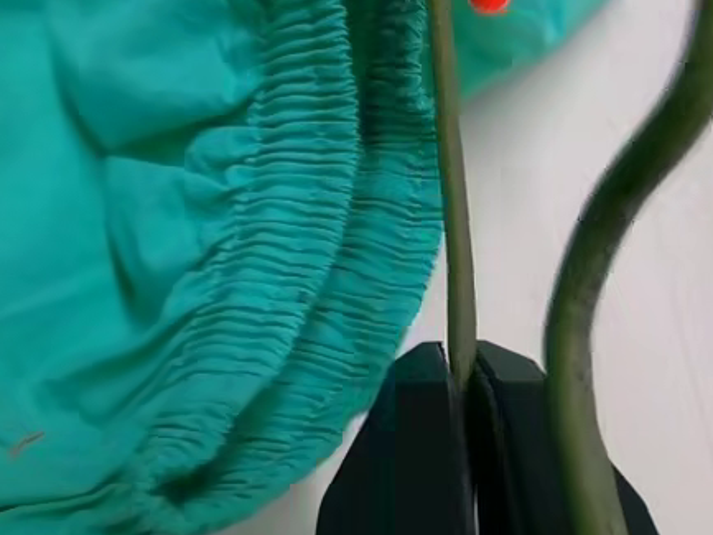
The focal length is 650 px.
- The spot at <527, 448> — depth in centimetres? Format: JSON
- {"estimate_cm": 6.5}
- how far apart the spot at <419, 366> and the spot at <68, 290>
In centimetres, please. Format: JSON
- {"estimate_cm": 9.5}
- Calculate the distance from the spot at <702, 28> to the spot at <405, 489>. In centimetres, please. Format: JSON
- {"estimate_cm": 4.9}
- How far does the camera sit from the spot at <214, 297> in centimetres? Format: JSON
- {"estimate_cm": 12.0}
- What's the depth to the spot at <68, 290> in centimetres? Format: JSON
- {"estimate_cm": 14.4}
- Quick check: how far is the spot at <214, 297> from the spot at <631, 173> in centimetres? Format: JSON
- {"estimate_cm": 8.2}
